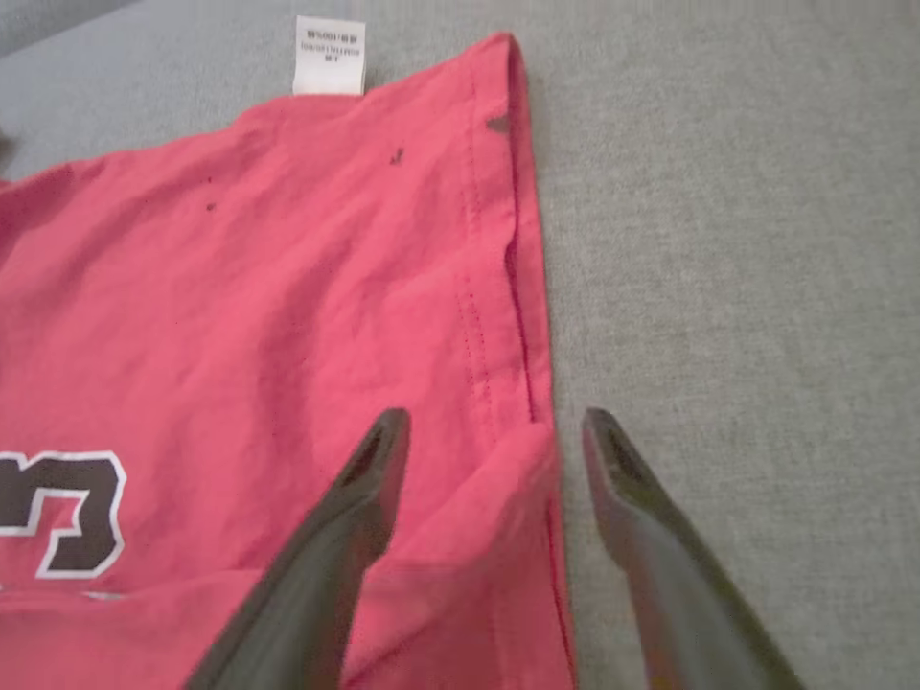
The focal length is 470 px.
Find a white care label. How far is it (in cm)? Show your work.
Pixel: (331, 55)
Opposite edges: (295, 54), (365, 59)
Size in the image = √((365 - 295)² + (59 - 54)²) = 70 px
Real size ≈ 2.6 cm
Depth = focal length · real size / size in the image = 470 · 2.6 / 70 = 17.5 cm
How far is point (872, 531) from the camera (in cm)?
12.2
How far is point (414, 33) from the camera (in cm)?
19.4
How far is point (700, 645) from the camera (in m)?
0.060
